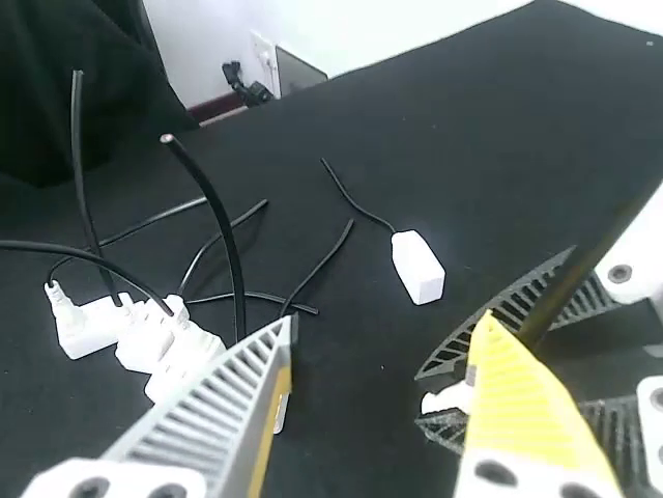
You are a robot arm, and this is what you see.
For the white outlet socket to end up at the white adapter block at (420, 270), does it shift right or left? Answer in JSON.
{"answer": "right"}
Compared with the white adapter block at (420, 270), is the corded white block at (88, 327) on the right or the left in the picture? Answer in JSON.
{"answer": "left"}
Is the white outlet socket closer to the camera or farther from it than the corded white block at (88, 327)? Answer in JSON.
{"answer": "farther"}
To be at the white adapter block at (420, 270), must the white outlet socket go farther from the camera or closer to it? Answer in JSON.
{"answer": "closer"}
